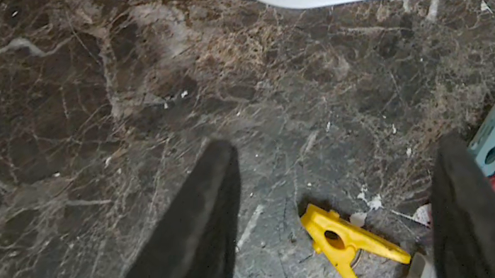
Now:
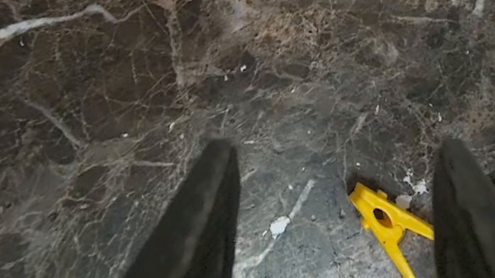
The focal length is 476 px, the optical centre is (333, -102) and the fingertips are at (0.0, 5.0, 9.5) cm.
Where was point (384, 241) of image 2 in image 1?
[337, 263]
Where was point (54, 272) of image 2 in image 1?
out of view
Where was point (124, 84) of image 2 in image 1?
[55, 121]
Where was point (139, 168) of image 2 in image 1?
[74, 208]
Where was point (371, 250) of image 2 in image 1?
[325, 272]
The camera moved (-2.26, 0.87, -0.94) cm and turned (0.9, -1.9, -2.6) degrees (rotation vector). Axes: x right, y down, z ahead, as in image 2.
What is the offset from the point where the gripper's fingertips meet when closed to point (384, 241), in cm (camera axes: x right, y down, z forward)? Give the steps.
In image 1: (337, 263)
Lens distortion: small
With the camera's turn undone = (337, 263) rotated by (-0.9, 1.9, 2.6) degrees = (336, 275)
Shift in x = 336 − 384 = -48 px
Pixels from centre = 336 − 333 = 3 px
Depth = (focal length × move right − pixels from centre × move ahead) / shift = (476 × (-2.26) − 3 × (-0.94)) / (-48) = (-1075.76 − (-2.82)) / (-48) = -1072.94 / (-48) = 22.4 cm
Right of the camera ≈ 2.4 cm
Down from the camera ≈ 15.1 cm
Offset = (right, down, depth) − fingertips = (2.4, 15.1, 22.4) − (0.0, 5.0, 9.5) = (2.4, 10.1, 12.9) cm
Between the fingers? no
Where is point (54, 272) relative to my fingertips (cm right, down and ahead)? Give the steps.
In image 1: out of view, so can't triangulate
Depth by eye ≈ 19.9 cm
Right of the camera ≈ -11.7 cm
Down from the camera ≈ 14.7 cm
Offset = (right, down, depth) − fingertips = (-11.7, 14.7, 19.9) − (0.0, 5.0, 9.5) = (-11.7, 9.7, 10.4) cm
Between the fingers? no
